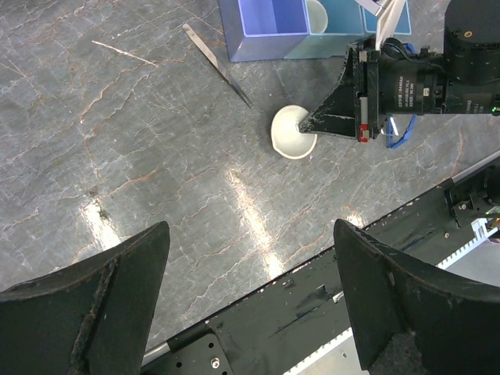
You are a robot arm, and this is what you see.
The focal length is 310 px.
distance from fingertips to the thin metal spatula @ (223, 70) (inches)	10.8
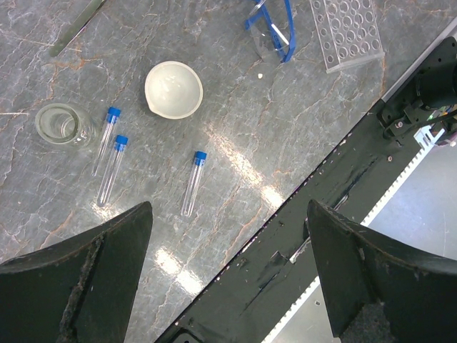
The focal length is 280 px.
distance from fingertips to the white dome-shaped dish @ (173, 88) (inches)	8.7
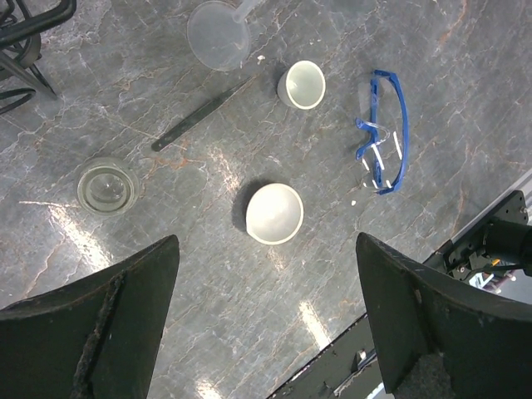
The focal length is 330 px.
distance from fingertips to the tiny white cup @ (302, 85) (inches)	9.5
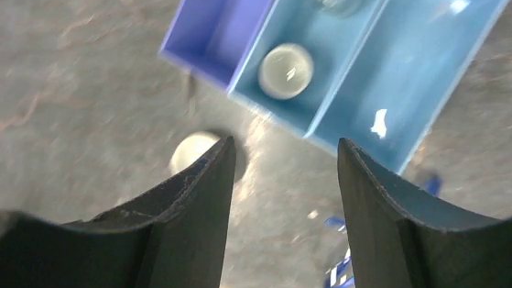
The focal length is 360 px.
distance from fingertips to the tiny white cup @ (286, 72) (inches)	6.9
